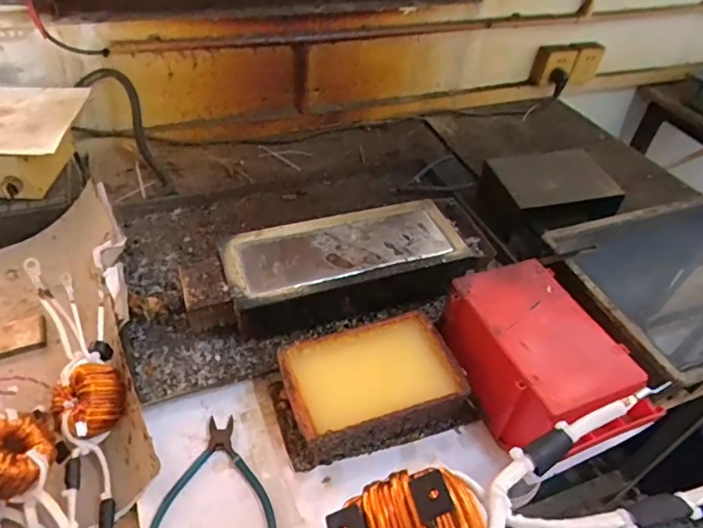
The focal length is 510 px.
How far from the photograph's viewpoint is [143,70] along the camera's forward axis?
37.36 inches

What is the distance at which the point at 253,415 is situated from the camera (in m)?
0.621

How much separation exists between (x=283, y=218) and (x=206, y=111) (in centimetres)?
34.9

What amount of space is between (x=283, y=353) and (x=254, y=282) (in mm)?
109

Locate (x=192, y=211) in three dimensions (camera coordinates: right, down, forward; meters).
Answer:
(-0.277, -0.092, 0.887)

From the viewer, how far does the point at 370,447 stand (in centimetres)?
59.2

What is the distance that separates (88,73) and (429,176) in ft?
2.165

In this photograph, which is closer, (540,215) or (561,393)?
(561,393)

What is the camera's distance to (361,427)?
55.1 centimetres

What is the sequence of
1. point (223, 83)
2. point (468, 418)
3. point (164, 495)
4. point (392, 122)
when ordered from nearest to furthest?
point (164, 495), point (468, 418), point (223, 83), point (392, 122)

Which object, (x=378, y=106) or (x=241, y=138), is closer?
(x=241, y=138)

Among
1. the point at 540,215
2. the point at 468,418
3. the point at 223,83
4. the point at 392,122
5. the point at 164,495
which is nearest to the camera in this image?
the point at 164,495

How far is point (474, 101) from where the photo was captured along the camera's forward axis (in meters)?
1.459

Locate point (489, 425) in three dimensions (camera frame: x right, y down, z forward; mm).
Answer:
(169, 198, 624)

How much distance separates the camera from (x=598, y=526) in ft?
0.921

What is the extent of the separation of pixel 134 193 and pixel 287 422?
538 mm

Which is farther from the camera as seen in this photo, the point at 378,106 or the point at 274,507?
the point at 378,106

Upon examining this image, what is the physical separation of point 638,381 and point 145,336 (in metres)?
0.604

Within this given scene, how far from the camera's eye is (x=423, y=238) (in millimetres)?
758

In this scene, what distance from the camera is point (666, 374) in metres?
0.639

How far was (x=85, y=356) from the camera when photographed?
595mm

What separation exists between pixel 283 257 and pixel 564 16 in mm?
1060

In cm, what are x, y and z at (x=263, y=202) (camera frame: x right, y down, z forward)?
(-16.1, -11.2, 92.7)
